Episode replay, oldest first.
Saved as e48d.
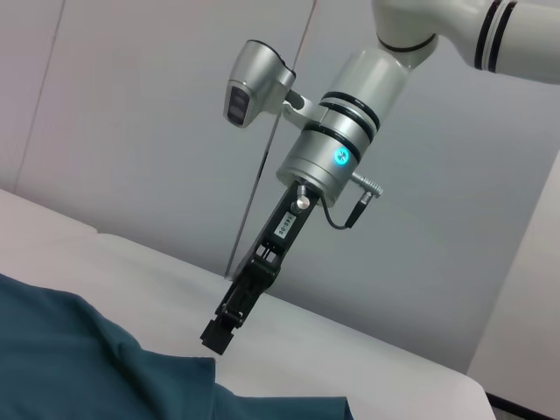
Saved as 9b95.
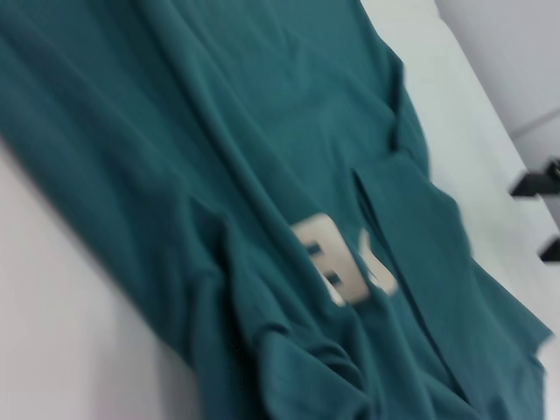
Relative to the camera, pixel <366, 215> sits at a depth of 37.9cm.
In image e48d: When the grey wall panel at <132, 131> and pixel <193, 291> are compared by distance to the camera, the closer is pixel <193, 291>.
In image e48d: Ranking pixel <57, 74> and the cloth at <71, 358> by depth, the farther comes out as pixel <57, 74>.
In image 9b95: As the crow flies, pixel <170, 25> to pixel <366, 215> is 18.5cm.
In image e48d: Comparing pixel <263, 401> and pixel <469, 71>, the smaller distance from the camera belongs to pixel <263, 401>.
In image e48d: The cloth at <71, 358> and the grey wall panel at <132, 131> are 49.5cm apart.
